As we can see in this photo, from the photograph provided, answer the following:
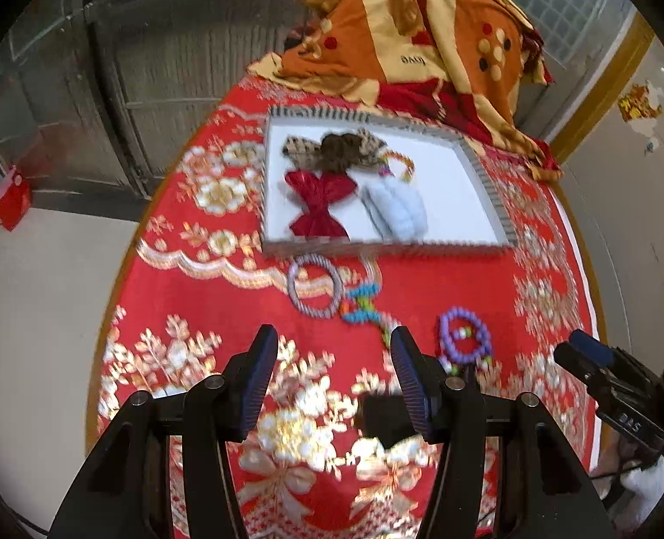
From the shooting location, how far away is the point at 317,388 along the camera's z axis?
0.716ft

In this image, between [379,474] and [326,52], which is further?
[326,52]

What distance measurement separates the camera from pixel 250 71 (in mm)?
408

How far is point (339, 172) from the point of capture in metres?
0.289

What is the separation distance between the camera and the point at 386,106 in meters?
0.424

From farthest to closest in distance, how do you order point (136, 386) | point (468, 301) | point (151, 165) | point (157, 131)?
point (151, 165), point (157, 131), point (468, 301), point (136, 386)

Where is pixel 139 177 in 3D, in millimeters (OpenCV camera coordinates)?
(-960, -458, 1023)

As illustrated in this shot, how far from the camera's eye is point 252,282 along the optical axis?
248 millimetres

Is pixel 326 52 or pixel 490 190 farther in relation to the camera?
pixel 326 52

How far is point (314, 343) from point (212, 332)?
9.4cm

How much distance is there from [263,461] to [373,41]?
2.214 ft

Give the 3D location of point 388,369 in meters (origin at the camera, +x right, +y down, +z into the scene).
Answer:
(0.053, 0.095, 0.236)

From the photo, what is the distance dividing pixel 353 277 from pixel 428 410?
0.204 meters

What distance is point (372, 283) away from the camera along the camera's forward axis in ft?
0.873

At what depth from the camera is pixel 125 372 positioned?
0.179 metres

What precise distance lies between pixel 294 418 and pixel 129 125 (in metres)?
1.204

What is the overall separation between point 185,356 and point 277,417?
0.098 metres

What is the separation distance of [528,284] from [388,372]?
27.1cm

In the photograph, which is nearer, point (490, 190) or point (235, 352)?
point (235, 352)

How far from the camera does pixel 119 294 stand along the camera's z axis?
200mm

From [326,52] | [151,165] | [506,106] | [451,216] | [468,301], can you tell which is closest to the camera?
[468,301]

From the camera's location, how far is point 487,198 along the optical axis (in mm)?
354

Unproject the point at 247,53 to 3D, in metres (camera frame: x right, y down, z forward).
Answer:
(-0.247, -0.630, 0.559)
